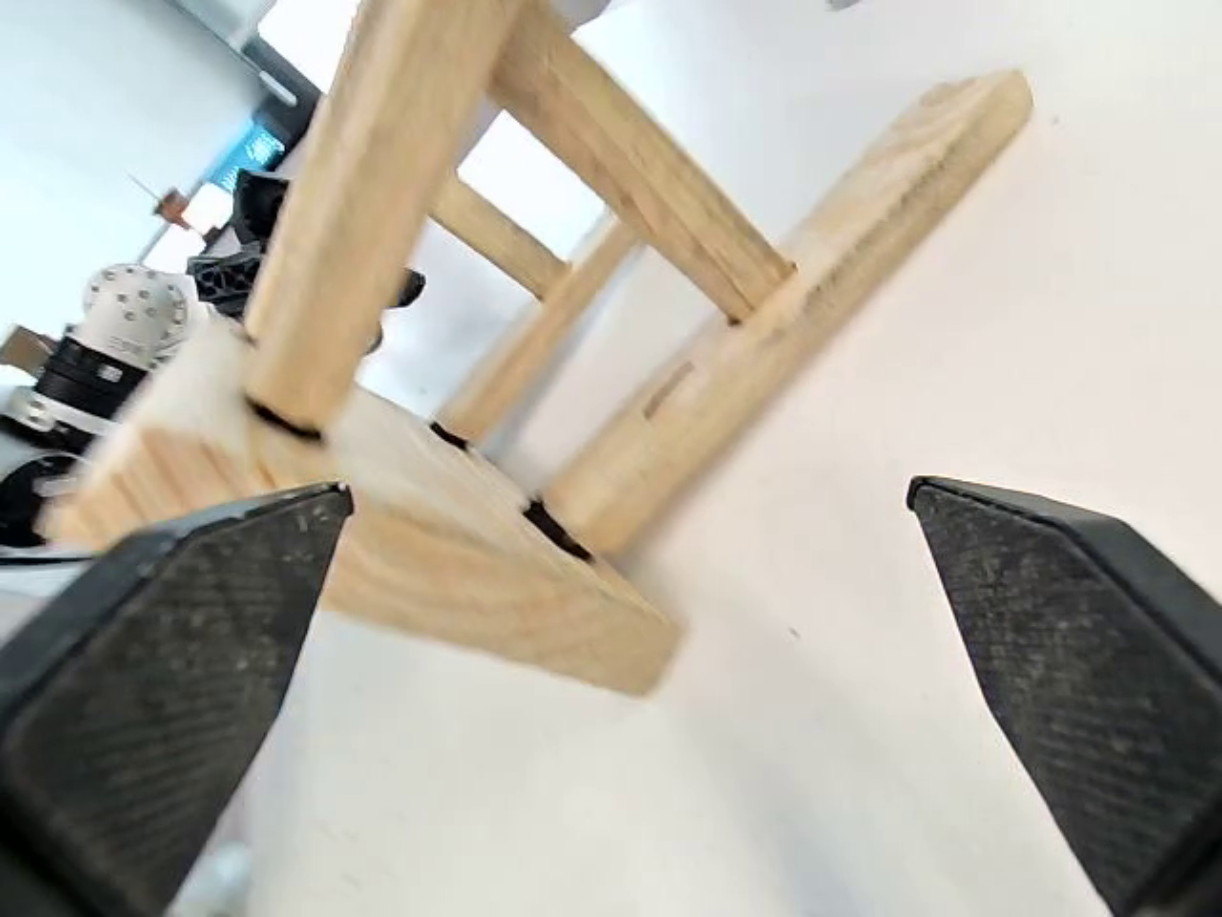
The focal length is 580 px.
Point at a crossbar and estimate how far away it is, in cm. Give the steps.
Pixel: (642, 172)
Edges: (602, 196), (669, 133)
Size in pixels = sqrt((669 - 602)^2 + (196 - 133)^2) = 92 px
Actual size ≈ 2.7 cm
Depth = focal length * actual size / size in pixels = 580 * 2.7 / 92 = 17.0 cm
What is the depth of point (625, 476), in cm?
20.2
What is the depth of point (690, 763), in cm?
16.3
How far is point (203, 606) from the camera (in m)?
0.065
